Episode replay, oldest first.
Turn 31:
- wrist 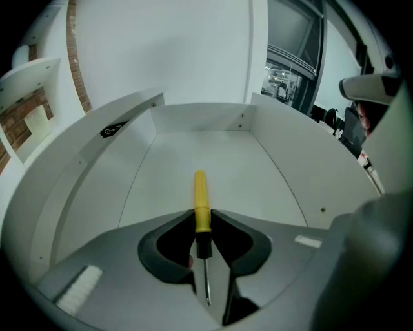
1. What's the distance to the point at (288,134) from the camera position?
5.8 in
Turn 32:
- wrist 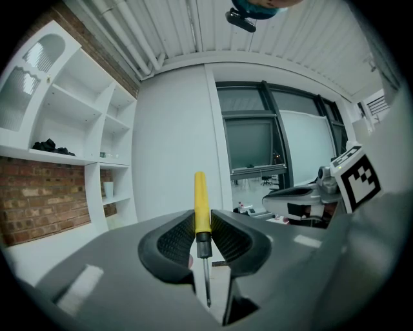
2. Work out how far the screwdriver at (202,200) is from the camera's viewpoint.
4.9 in
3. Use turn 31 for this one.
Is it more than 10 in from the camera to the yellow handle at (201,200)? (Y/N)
N
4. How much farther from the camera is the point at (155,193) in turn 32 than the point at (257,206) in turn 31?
33.7 in
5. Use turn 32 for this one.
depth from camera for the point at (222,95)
56.7 in
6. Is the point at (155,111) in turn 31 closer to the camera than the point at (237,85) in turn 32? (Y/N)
Y
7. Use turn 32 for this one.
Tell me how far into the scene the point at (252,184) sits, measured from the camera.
56.3 in
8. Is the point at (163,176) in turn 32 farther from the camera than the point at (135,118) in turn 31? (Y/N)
Y
